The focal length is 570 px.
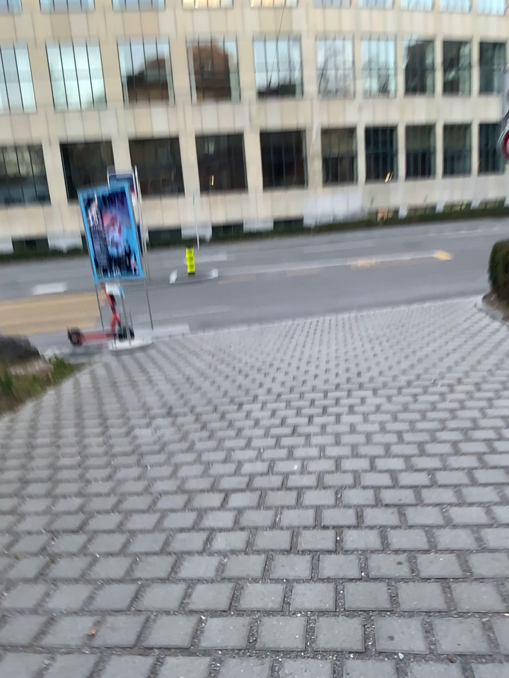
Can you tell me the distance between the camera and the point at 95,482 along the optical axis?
335cm

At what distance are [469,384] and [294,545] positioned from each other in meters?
2.55

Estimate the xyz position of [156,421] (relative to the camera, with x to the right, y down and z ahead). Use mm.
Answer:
(-750, 694, 4387)

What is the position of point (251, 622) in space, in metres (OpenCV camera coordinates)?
(-0.01, 1.04, 2.02)

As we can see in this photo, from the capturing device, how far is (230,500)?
2967 millimetres

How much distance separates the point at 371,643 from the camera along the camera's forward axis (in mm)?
1860

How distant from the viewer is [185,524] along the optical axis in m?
2.76

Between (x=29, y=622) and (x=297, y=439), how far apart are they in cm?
198

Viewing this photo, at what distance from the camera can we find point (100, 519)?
2.89 meters

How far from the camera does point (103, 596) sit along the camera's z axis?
2.26 meters

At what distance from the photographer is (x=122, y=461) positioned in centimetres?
364

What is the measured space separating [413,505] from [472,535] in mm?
333

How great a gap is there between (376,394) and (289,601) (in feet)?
8.35

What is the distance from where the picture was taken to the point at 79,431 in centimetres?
428

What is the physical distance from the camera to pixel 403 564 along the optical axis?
2.28 meters

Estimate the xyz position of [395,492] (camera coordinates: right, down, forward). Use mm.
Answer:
(716, 815, 2867)

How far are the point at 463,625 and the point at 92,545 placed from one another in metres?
1.63
